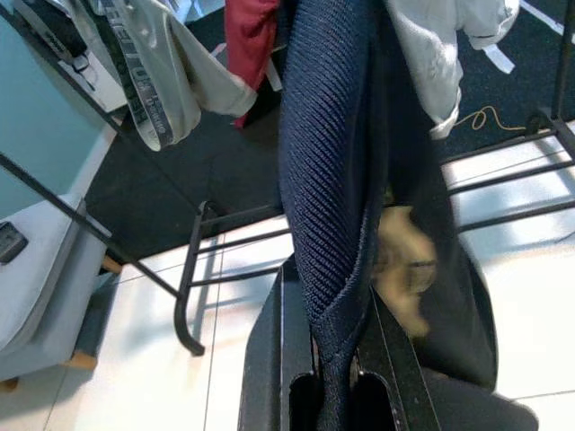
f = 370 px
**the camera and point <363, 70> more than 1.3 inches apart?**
yep

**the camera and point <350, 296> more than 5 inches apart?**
nope

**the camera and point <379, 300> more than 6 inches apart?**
nope

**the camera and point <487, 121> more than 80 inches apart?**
nope

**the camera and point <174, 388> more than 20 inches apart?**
yep

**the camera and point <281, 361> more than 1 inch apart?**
yep

